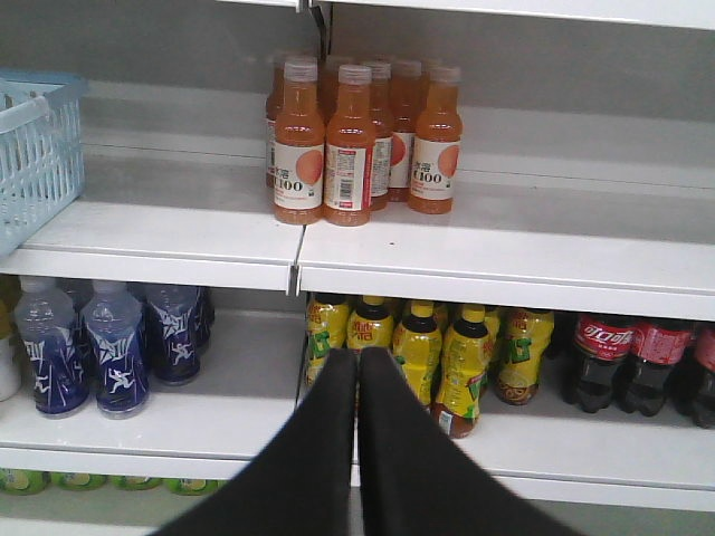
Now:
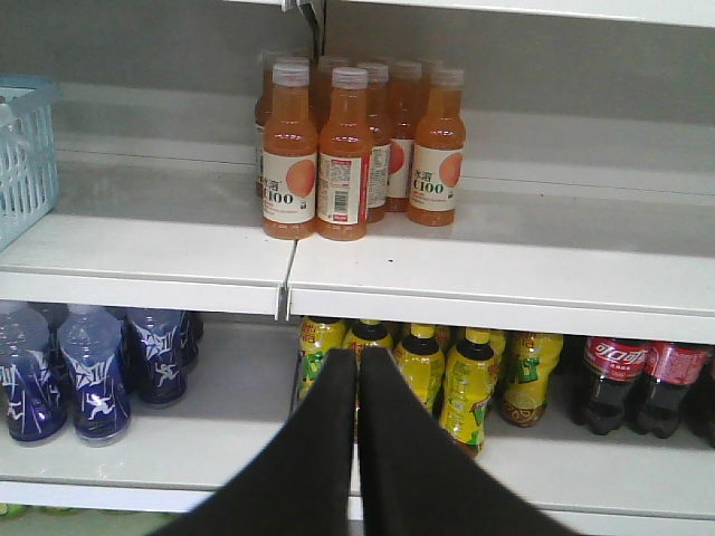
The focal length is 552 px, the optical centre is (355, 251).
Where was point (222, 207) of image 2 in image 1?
[235, 195]
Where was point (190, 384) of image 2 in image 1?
[203, 364]
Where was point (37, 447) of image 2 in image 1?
[61, 419]
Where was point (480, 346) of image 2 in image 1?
[475, 325]
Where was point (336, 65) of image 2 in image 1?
[342, 63]
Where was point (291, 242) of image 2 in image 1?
[299, 227]
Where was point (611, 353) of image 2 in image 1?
[599, 334]
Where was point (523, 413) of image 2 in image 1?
[516, 392]
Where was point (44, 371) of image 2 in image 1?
[69, 347]
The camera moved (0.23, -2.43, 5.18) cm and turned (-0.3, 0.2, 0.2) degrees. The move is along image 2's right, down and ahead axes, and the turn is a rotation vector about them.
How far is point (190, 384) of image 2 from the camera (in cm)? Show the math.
Match in image 1: (203, 364)
Lens distortion: small
Without the rotation = (203, 364) rotated by (0.3, -0.2, -0.2) degrees = (201, 362)
Shift in y = 362 - 384 = -22 px
Pixels from centre = 362 - 251 = 111 px
Depth = (focal length * move down - pixels from centre * move ahead) / shift = (552 * (-2.43) - 111 * 5.18) / (-22) = (-1341.36 - 574.98) / (-22) = -1916.34 / (-22) = 87.1 cm
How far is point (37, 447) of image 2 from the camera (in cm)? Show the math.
Match in image 1: (61, 419)
Lens distortion: small
Without the rotation = (61, 419) rotated by (0.3, -0.2, -0.2) degrees = (60, 417)
Shift in y = 417 - 447 = -30 px
Pixels from centre = 417 - 251 = 166 px
Depth = (focal length * move down - pixels from centre * move ahead) / shift = (552 * (-2.43) - 166 * 5.18) / (-30) = (-1341.36 - 859.88) / (-30) = -2201.24 / (-30) = 73.4 cm
